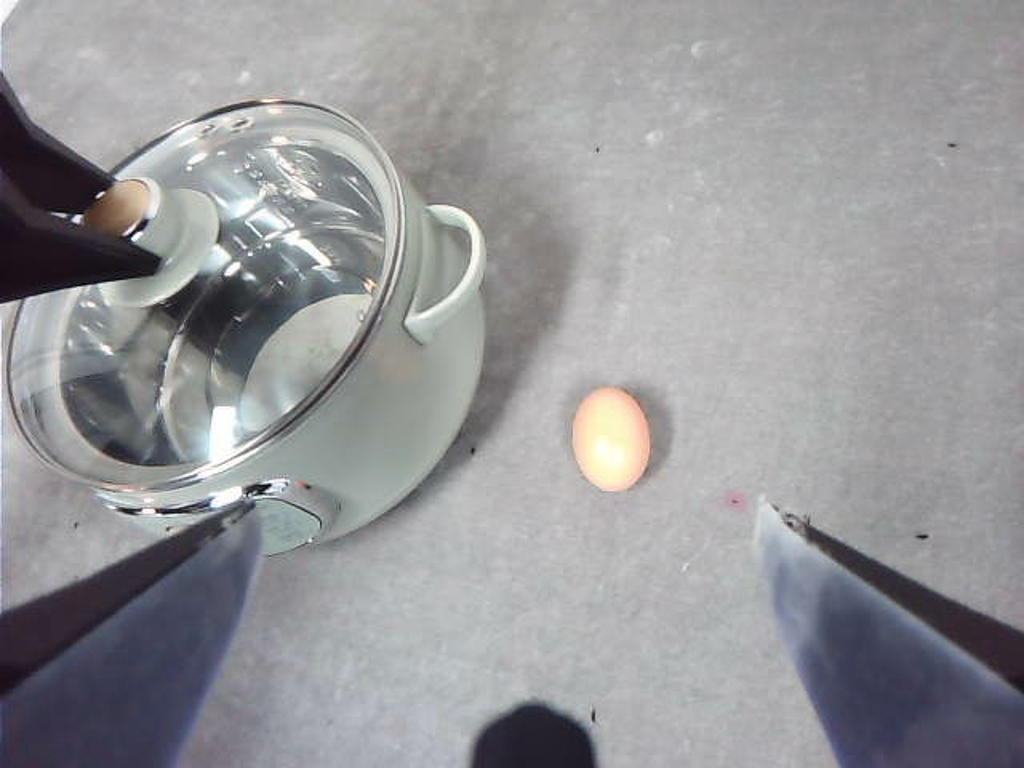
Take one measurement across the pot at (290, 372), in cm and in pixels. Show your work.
Actual size ≈ 22.0 cm
Edge pixels: (131, 517), (389, 162)
Size in the image = √((389 - 131)² + (517 - 162)²) = 439 px
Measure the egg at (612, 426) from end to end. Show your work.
Actual size ≈ 5.7 cm
Edge pixels: (612, 388), (612, 490)
Size in the image = 490 - 388 = 102 px
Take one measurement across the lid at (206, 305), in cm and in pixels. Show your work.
Actual size ≈ 23.0 cm
Edge pixels: (80, 479), (344, 117)
Size in the image = √((344 - 80)² + (479 - 117)²) = 448 px
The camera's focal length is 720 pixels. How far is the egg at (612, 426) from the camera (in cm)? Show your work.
Distance from the camera = focal length · actual size / size in the image = 720 · 5.7 / 102 = 40.2 cm
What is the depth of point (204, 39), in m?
0.723
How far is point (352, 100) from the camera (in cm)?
61.6
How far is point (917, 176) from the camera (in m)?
0.435
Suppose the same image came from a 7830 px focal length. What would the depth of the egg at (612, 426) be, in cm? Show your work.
Distance from the camera = focal length · actual size / size in the image = 7830 · 5.7 / 102 = 437.6 cm
